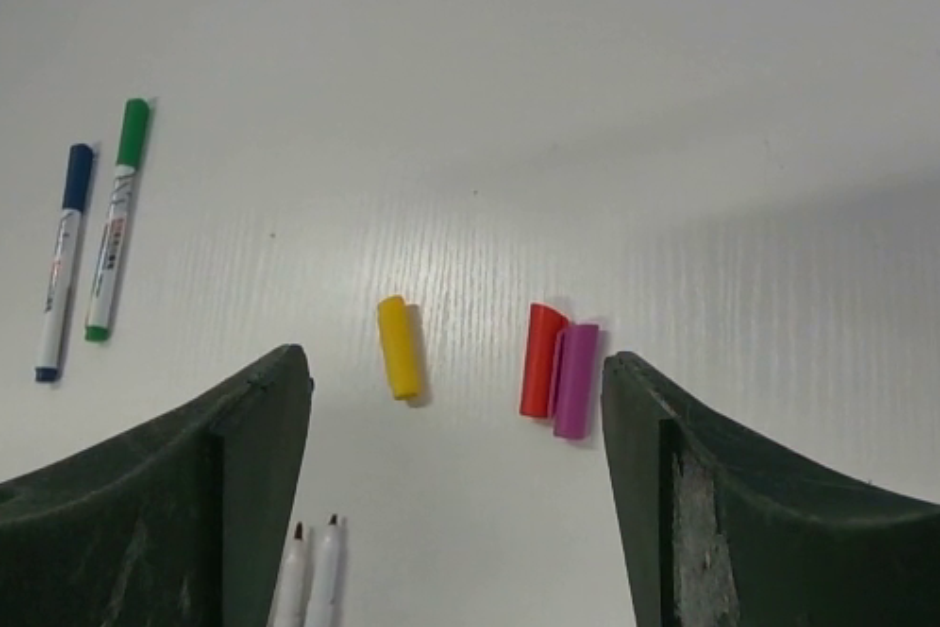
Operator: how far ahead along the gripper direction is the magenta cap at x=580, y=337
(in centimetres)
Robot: 7.2 centimetres
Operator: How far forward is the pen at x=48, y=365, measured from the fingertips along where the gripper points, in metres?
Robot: 0.131 metres
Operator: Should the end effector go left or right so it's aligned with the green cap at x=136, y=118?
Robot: Left
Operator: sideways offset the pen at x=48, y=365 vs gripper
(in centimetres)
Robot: Left: 23.2 centimetres
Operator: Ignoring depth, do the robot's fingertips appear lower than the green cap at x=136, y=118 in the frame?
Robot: Yes
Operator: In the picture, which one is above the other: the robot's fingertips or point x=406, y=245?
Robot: Point x=406, y=245
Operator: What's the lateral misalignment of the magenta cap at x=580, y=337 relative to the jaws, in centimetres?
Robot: Right: 3.8 centimetres
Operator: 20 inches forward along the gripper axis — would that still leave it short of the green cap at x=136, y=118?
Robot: No
